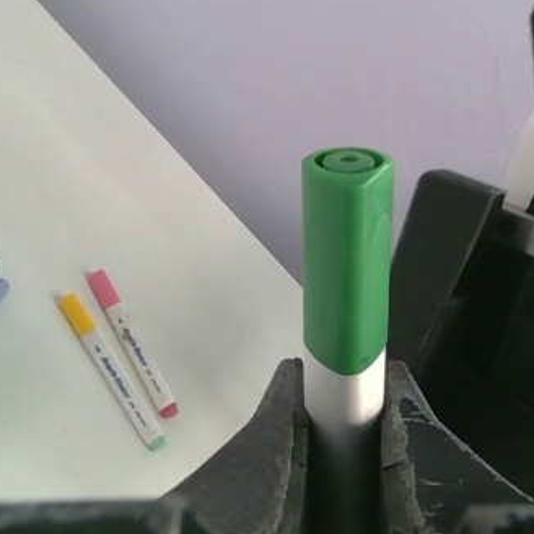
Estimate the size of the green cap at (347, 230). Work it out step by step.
Physical size ≈ 3.3 cm
Edge pixels: (347, 148), (347, 375)
Apparent size = 375 − 148 = 227 px
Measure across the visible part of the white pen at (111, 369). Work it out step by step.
Physical size ≈ 12.1 cm
Edge pixels: (66, 297), (159, 446)
Apparent size = √((159 − 66)² + (446 − 297)²) = 176 px
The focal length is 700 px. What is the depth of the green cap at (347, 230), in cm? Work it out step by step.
Depth = focal length × physical size ÷ apparent size = 700 × 3.3 ÷ 227 = 10.2 cm
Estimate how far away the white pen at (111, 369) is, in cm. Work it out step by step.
Depth = focal length × physical size ÷ apparent size = 700 × 12.1 ÷ 176 = 48.1 cm
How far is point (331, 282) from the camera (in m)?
0.099
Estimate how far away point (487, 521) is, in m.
0.038
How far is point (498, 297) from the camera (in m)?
0.186
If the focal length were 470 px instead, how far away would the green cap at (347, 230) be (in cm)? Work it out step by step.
Depth = focal length × physical size ÷ apparent size = 470 × 3.3 ÷ 227 = 6.8 cm
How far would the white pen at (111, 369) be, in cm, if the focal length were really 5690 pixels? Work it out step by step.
Depth = focal length × physical size ÷ apparent size = 5690 × 12.1 ÷ 176 = 391.2 cm
